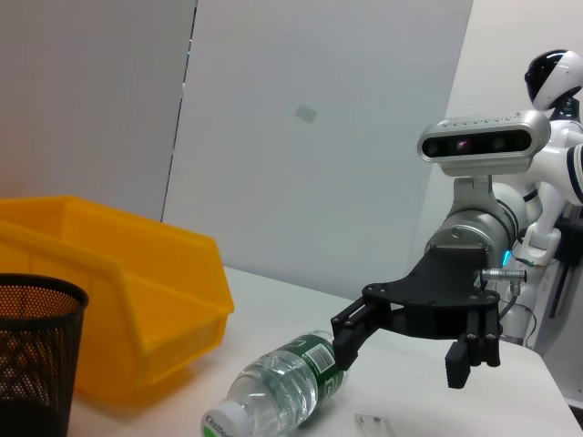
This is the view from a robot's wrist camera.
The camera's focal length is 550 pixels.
What's the distance to the bottle near (283, 387) from the camera position?
A) 136 millimeters
B) 239 millimeters
C) 420 millimeters
=> C) 420 millimeters
500 millimeters — is the spot at pixel (340, 150) closer than that to the camera?
A) Yes
B) No
=> B) No
The spot at pixel (581, 98) further away than the spot at pixel (262, 387)?
A) Yes
B) No
=> A) Yes
What's the range from the camera to the spot at pixel (165, 363)?
A) 271 millimeters
B) 437 millimeters
=> B) 437 millimeters
